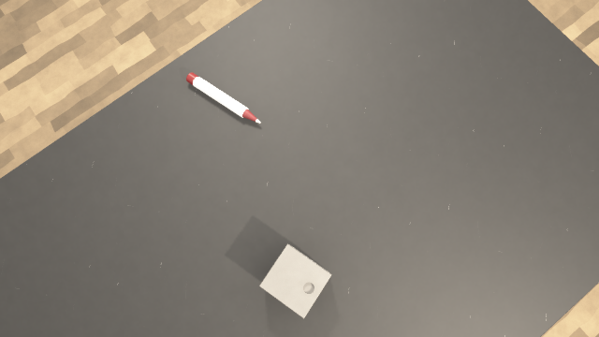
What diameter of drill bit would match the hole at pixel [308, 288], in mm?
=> 14
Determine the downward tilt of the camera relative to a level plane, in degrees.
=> 77
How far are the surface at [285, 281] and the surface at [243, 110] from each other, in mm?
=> 246
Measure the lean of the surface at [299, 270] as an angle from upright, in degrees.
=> 90
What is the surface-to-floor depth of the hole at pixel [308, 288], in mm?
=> 4
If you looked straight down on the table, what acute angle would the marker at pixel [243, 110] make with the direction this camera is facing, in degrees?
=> 51
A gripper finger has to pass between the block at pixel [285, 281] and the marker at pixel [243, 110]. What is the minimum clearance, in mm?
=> 179
